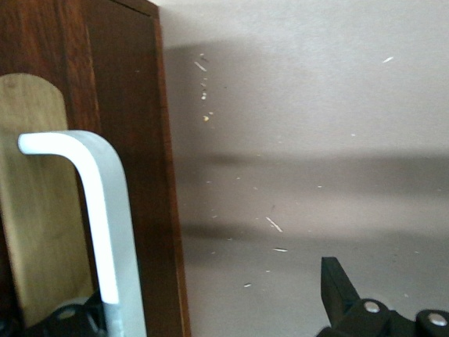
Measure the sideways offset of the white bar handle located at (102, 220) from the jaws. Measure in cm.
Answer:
3.9 cm left
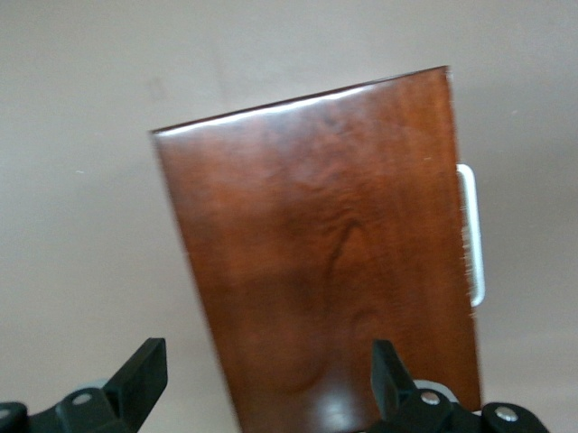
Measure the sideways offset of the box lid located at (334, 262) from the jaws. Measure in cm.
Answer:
4.9 cm right
